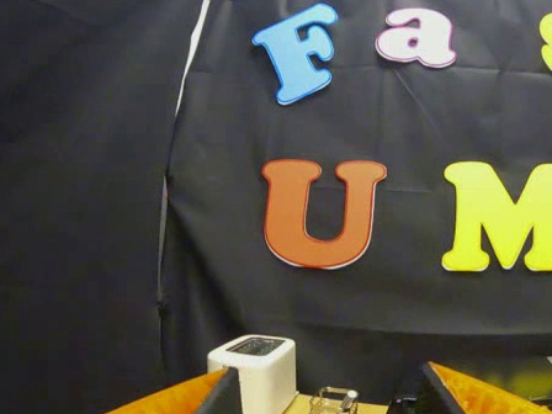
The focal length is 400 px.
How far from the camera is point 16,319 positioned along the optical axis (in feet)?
2.037

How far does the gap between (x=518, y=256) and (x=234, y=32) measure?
1038 mm

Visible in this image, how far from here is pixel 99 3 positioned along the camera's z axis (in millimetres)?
732

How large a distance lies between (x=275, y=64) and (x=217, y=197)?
0.442 m

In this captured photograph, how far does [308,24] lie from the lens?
1.013m

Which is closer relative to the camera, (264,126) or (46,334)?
(46,334)

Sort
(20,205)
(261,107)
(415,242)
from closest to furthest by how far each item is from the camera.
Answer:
1. (20,205)
2. (415,242)
3. (261,107)

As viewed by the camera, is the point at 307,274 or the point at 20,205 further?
the point at 307,274

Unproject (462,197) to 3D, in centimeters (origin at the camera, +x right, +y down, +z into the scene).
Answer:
(40.1, -2.2, 78.0)

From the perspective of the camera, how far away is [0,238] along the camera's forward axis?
1.979 feet

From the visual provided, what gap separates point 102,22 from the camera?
2.486 ft

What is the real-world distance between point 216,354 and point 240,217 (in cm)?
43.0

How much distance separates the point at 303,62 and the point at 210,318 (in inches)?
31.25

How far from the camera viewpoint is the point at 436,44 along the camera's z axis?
2.881 feet

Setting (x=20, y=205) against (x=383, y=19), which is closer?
(x=20, y=205)

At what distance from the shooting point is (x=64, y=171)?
73.6cm

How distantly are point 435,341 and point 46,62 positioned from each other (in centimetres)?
103.8

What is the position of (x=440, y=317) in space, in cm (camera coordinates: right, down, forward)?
(33.8, 26.7, 74.4)

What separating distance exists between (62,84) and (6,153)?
204mm

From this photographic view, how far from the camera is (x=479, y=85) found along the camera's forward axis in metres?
0.816

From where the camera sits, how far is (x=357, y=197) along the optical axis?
2.831 feet

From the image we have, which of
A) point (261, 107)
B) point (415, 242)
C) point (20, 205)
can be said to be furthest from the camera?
point (261, 107)

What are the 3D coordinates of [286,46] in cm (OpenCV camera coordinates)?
(1.6, -50.9, 101.9)
